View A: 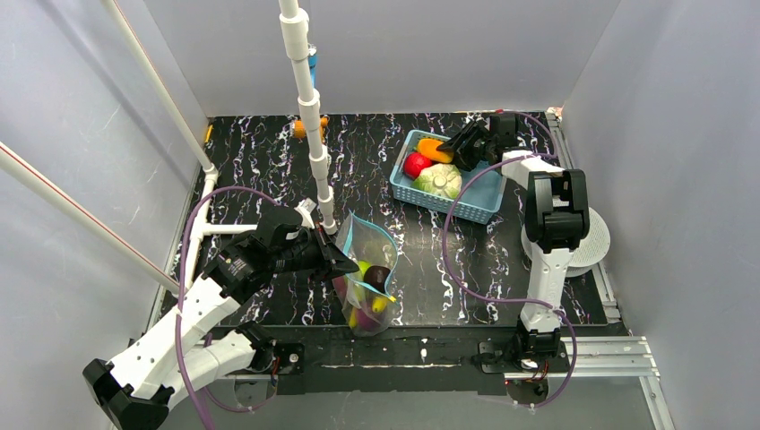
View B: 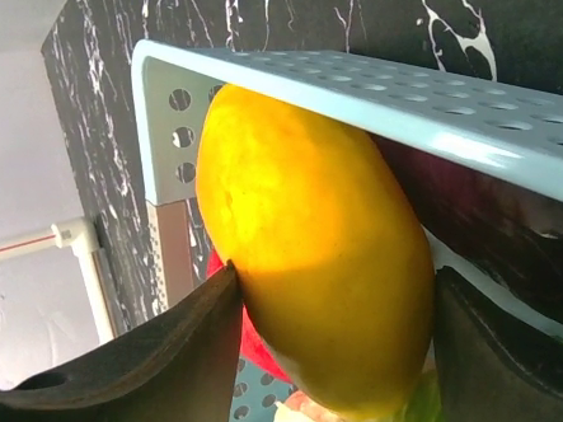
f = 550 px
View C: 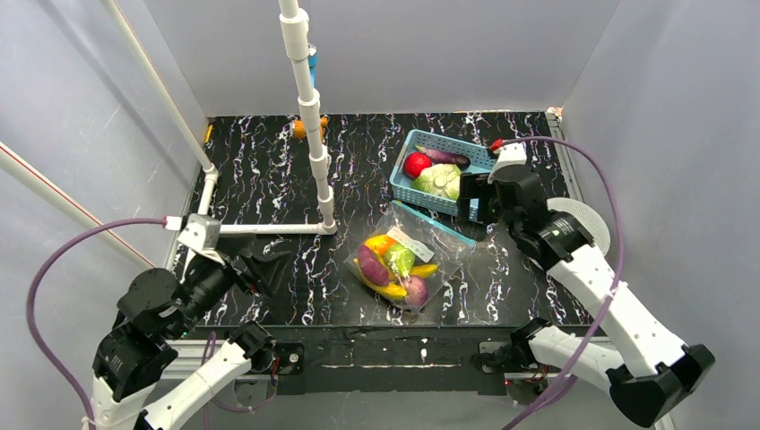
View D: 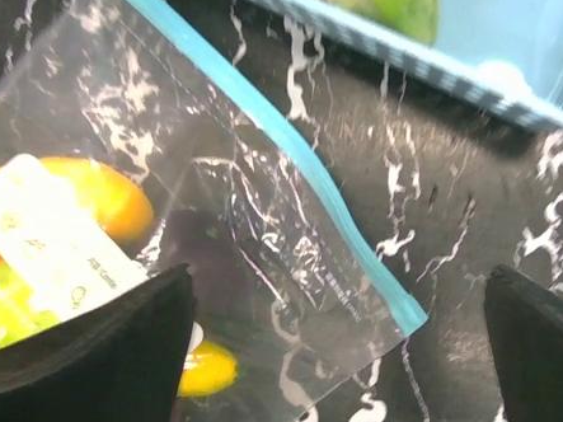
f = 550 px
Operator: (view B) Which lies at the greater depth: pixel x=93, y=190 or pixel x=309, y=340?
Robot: My answer is pixel x=93, y=190.
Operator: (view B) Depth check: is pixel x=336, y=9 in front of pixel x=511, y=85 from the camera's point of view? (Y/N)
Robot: N
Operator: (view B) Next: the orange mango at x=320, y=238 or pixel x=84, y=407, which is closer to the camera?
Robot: Closer: pixel x=84, y=407
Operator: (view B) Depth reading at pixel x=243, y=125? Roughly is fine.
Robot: Its depth is about 14 centimeters.
